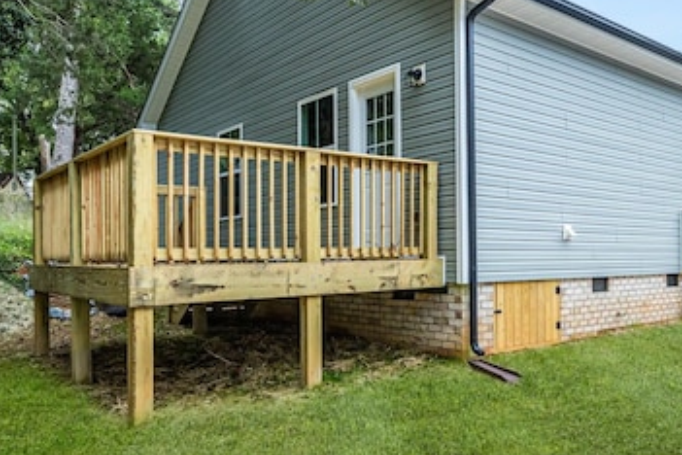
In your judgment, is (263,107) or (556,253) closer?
(556,253)

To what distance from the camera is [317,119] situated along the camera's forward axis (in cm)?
765

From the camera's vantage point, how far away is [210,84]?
1034 cm

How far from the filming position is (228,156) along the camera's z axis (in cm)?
456

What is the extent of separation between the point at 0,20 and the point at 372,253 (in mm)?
8666

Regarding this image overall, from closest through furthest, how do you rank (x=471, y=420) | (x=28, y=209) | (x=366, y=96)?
(x=471, y=420)
(x=366, y=96)
(x=28, y=209)

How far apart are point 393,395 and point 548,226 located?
2861 mm

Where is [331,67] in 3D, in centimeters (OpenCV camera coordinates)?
(-9, -205, 736)

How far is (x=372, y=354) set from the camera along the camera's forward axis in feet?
19.0

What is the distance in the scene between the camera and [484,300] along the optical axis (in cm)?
553

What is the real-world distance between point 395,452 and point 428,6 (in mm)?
4504

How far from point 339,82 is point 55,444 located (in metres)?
5.06

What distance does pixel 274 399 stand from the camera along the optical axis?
454 centimetres

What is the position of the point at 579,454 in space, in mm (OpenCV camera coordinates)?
(1519, 1433, 3376)

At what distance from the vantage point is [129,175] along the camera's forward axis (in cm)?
411

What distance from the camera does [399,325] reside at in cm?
611

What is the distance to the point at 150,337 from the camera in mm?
4193

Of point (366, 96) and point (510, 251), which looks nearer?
point (510, 251)

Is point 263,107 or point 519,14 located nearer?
point 519,14

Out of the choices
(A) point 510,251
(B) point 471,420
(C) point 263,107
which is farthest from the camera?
(C) point 263,107

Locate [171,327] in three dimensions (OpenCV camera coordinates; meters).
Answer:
(-2.31, 1.40, 7.93)

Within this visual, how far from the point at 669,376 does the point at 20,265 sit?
11109mm

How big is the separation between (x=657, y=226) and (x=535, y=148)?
9.01 feet
